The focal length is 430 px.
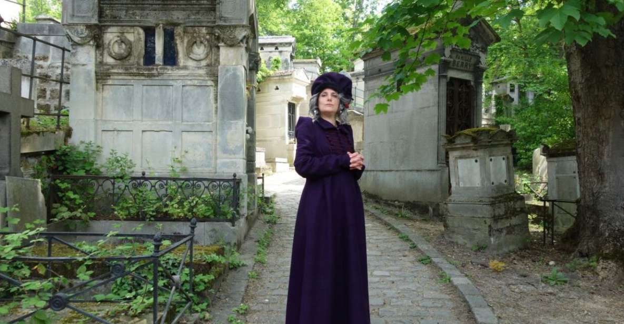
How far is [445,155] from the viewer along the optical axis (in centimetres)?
986

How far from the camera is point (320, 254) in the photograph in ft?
10.1

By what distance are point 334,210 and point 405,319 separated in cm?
187

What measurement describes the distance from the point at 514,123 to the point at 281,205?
9039mm

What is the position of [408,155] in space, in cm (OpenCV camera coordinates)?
(241, -16, 1063)

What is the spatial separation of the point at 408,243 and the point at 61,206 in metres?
5.59

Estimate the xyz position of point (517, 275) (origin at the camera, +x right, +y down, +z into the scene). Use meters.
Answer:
(2.77, 1.52, 5.75)

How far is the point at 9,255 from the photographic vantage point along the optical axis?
2.72 metres

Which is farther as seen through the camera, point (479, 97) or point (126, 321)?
point (479, 97)

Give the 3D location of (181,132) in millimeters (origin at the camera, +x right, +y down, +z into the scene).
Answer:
(-2152, -492, 7086)

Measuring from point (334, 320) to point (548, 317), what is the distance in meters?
2.61

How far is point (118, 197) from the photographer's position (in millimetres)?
6605

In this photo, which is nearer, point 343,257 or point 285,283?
point 343,257

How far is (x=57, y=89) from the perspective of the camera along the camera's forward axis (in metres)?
9.59

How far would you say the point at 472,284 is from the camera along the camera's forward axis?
5.14 m

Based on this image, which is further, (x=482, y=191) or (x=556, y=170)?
(x=556, y=170)

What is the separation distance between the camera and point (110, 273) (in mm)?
3092

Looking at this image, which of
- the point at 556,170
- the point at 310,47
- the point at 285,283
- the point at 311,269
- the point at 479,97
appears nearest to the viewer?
the point at 311,269

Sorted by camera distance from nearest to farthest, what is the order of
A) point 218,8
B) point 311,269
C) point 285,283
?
point 311,269
point 285,283
point 218,8

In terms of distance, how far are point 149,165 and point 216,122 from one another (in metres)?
1.31

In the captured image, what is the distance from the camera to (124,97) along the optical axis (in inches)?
278

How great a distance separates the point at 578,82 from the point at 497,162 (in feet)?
5.77

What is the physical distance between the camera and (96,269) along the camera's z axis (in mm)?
4246
